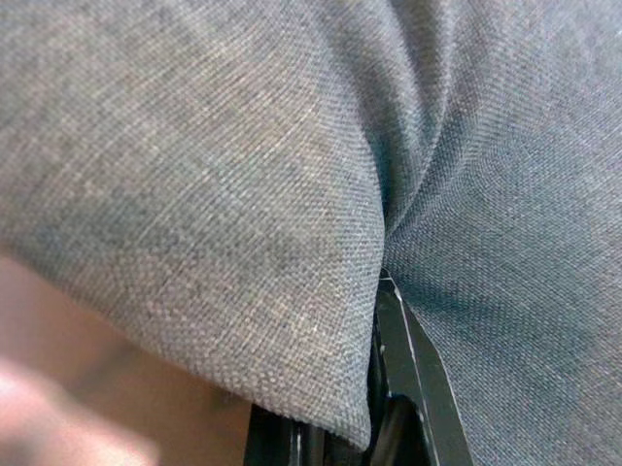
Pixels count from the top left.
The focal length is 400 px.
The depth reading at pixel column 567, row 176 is 9.1 cm.
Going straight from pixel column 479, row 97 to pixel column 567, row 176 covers 3.3 cm.
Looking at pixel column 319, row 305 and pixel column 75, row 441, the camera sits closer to pixel column 319, row 305.
